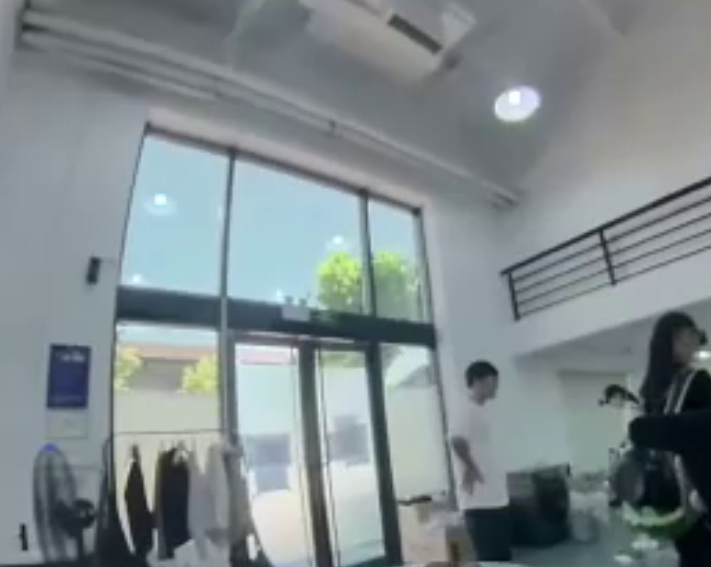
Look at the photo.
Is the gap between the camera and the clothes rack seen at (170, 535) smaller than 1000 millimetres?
No.
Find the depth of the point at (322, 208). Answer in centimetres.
It's roughly 519.9 centimetres from the lens.
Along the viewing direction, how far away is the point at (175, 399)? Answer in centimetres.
It's about 350.8 centimetres away.
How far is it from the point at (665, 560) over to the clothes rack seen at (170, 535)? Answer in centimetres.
approx 389.5 centimetres
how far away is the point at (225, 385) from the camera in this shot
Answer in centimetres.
Approximately 375.4 centimetres.
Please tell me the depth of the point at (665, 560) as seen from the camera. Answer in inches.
That's 92.9 inches.
